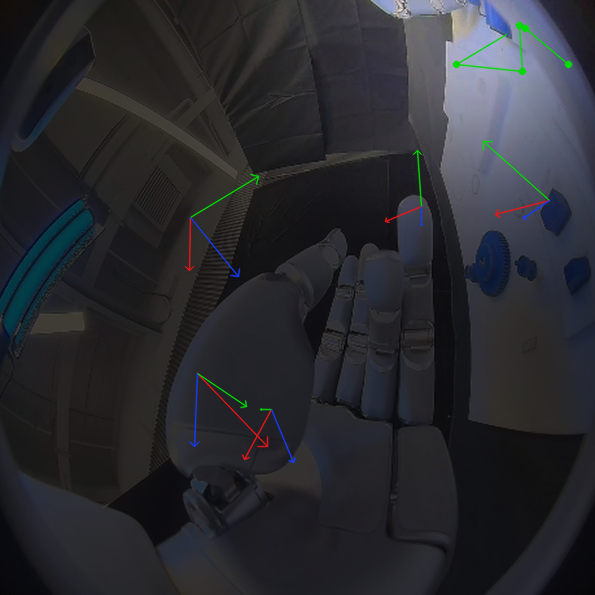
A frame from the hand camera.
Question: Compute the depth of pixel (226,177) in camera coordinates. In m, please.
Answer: Its depth is about 1.757m.

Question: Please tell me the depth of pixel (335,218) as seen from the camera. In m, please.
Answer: Around 0.941m.

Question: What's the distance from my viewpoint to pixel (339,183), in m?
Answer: It's roughly 1.025m from the lens.

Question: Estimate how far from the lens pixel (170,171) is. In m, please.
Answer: 1.471m.

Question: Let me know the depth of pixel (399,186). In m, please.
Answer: Maybe 0.831m.

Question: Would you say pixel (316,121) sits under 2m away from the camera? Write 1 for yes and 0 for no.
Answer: 1

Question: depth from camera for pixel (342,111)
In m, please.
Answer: Pixel (342,111) sits about 0.907m away.

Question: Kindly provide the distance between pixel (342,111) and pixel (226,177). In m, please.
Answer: I get 1.408m.

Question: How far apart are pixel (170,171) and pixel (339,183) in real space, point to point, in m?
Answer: 1.807m

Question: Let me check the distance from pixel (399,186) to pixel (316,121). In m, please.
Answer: My estimate is 0.659m.

